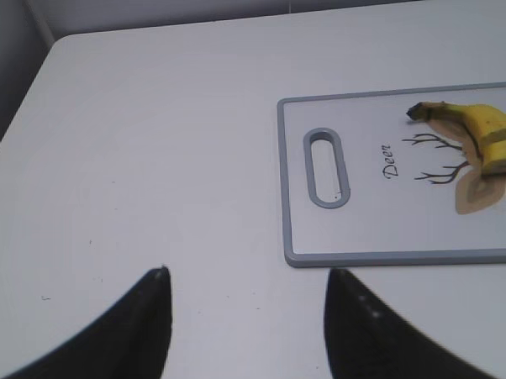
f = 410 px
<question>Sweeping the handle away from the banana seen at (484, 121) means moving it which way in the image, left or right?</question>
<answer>left</answer>
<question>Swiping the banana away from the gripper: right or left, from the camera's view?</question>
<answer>right</answer>
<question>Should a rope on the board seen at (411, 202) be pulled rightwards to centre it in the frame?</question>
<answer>no</answer>
